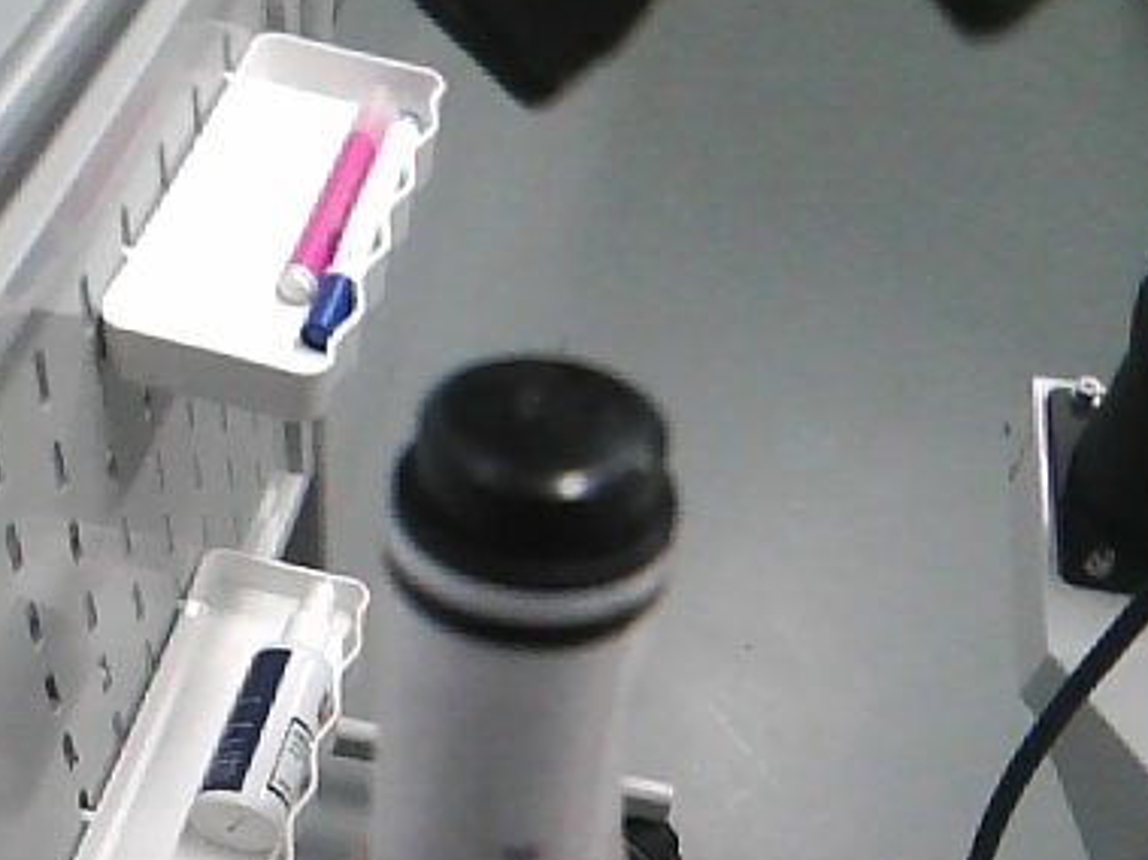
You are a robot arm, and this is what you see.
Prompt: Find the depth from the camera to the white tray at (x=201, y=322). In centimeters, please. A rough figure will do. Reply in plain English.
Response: The white tray at (x=201, y=322) has a depth from the camera of 55 centimeters.

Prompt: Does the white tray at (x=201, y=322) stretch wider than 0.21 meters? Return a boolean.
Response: False

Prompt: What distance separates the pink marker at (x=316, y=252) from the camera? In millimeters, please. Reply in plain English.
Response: The pink marker at (x=316, y=252) lies at roughly 583 millimeters from the camera.

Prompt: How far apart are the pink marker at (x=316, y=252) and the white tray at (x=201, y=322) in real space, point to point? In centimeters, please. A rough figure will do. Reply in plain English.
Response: A string stretched from the pink marker at (x=316, y=252) to the white tray at (x=201, y=322) would measure 6 centimeters.

